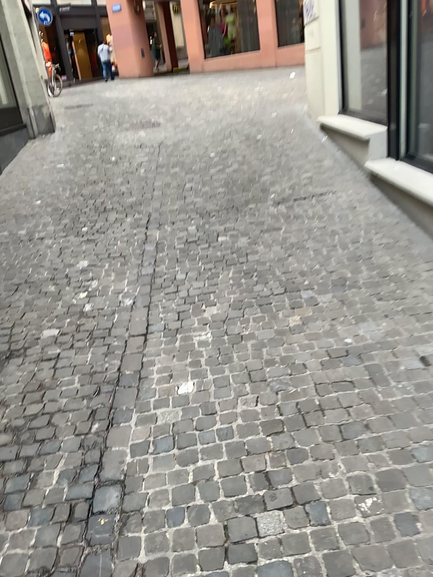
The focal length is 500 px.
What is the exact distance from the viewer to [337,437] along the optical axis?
218cm

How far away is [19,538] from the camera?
6.31ft

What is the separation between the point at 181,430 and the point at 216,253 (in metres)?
2.11

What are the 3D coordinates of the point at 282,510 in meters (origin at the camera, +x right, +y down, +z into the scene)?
(0.25, 0.83, 1.87)

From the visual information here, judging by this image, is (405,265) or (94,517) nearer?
(94,517)

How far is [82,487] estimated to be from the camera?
2.15 m

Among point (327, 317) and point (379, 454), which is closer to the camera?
point (379, 454)

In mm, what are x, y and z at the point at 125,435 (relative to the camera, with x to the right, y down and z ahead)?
(-435, 699, 2395)

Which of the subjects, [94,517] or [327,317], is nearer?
[94,517]

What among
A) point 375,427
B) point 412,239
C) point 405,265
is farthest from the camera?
point 412,239

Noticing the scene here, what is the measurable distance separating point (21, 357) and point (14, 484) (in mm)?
1175

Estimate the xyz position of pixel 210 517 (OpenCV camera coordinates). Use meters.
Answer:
(-0.02, 0.86, 1.90)

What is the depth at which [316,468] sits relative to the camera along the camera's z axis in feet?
6.74

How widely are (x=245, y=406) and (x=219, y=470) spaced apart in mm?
409

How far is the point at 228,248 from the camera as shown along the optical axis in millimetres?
4293

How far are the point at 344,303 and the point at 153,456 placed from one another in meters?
1.61

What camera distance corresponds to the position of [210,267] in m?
3.99

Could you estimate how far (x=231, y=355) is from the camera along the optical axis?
9.45ft

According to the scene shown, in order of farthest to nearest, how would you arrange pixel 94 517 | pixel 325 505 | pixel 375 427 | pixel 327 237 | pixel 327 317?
pixel 327 237, pixel 327 317, pixel 375 427, pixel 94 517, pixel 325 505

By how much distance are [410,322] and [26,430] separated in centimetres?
215

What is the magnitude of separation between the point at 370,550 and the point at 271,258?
8.56 feet

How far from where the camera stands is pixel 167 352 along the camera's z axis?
9.77ft

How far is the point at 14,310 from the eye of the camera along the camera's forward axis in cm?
378
